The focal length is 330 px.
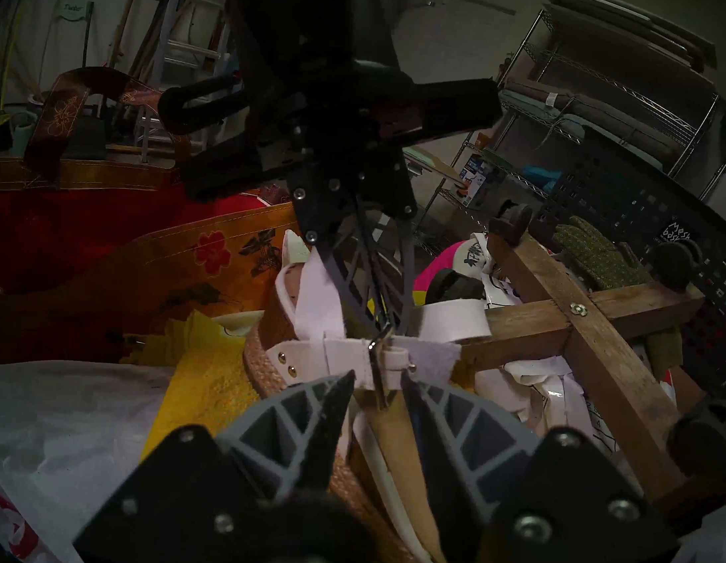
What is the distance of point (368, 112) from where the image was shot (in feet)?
0.422

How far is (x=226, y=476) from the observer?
62mm

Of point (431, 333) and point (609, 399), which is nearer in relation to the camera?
point (431, 333)

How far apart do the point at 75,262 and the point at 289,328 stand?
304 mm

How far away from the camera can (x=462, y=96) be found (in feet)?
0.429

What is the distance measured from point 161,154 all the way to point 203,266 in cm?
234.2

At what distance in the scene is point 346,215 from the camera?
5.60 inches

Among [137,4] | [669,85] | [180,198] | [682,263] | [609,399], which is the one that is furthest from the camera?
[137,4]

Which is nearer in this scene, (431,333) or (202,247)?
(431,333)

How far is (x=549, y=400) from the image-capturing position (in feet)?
0.824

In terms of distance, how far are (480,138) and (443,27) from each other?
134.6cm

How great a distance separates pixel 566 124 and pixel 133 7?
2702 mm

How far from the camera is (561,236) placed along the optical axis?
395 mm

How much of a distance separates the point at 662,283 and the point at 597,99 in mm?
2064

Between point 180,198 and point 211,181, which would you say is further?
point 180,198

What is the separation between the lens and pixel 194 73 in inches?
78.88

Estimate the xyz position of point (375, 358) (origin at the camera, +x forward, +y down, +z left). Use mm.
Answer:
(138, 33, -5)

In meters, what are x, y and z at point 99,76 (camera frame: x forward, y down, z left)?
(0.308, -0.237, 0.306)

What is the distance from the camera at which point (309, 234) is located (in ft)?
0.459

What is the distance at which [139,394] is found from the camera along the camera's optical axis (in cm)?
15.2

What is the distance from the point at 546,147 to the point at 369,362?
7.933 feet

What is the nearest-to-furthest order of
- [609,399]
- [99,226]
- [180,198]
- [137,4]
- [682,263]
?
[609,399] < [682,263] < [99,226] < [180,198] < [137,4]

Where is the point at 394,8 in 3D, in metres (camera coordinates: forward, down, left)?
(2.766, -2.614, -0.285)
